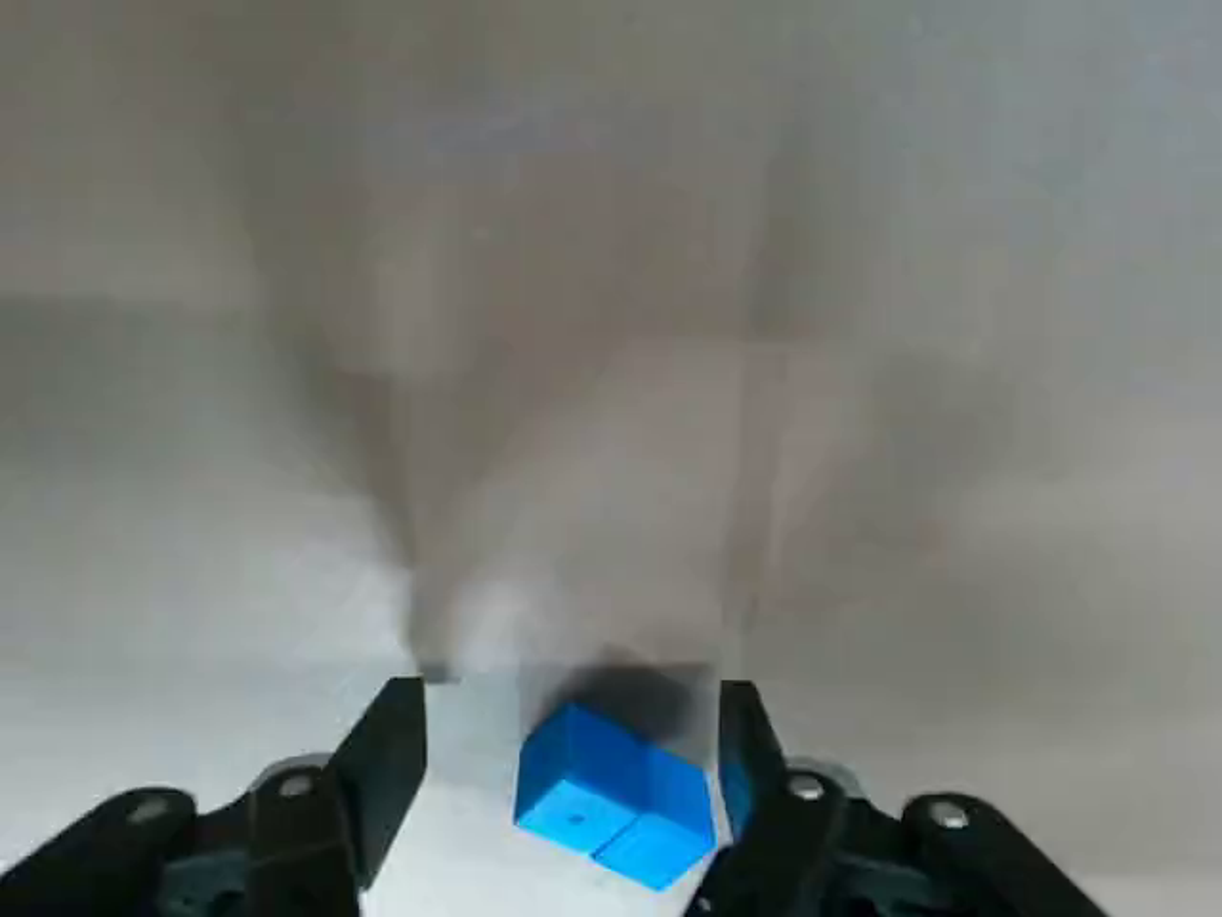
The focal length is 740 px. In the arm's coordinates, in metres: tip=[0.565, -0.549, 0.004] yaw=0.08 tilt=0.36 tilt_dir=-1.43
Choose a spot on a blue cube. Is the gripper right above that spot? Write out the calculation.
Blue cube: at (615, 801)
Where the gripper would land: (575, 709)
Gap right in the picture: about 0.008 m
Gap up in the picture: about -0.010 m
Picture right, in the arm's axes = (cos(yaw), sin(yaw)) = (cos(0.08), sin(0.08)) = (0.997, 0.080)
Picture up, in the arm's axes = (-sin(yaw), cos(yaw)) = (-0.080, 0.997)
Move = gap right * picture right + gap up * picture up = 0.008 * (0.997, 0.080) + (-0.010) * (-0.080, 0.997) = (0.009, -0.009) m
Target = tip + move = (0.565, -0.549) + (0.009, -0.009) = (0.574, -0.558) m
Distance to move = sqrt(0.009^2 + (-0.009)^2) = 0.013 m
Lined up (within 0.02 m)? 0.013 < 0.02, so yes
